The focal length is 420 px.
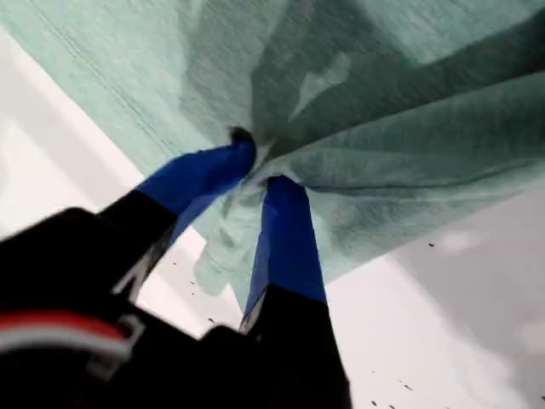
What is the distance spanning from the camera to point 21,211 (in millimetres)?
307

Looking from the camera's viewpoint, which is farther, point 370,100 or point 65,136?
point 65,136

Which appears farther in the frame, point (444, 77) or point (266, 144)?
point (266, 144)

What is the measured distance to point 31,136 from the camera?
238 mm

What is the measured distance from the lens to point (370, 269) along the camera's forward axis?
6.91 inches

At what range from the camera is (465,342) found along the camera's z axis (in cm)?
17.8

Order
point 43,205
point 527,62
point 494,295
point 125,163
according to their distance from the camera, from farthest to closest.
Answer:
point 43,205 → point 125,163 → point 494,295 → point 527,62

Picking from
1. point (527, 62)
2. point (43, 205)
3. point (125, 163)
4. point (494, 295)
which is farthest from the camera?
point (43, 205)

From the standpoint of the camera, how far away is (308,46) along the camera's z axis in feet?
0.444

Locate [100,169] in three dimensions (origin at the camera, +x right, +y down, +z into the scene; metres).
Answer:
(-0.092, -0.019, 0.228)

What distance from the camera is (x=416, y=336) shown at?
19.0cm

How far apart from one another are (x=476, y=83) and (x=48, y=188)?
250 millimetres

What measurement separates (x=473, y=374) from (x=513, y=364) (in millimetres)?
20

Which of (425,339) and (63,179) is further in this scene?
(63,179)

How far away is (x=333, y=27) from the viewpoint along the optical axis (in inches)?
5.08

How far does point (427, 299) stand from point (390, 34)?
0.349 feet

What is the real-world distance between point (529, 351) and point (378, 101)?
0.117 metres

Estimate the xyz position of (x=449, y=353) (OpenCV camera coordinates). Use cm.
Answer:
(8.0, 6.6, 18.7)

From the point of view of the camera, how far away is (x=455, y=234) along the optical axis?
0.486ft

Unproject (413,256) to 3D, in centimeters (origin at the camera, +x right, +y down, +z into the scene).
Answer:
(5.5, 2.0, 16.2)

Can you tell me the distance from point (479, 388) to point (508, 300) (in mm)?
62

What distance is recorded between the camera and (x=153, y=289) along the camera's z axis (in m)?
0.282
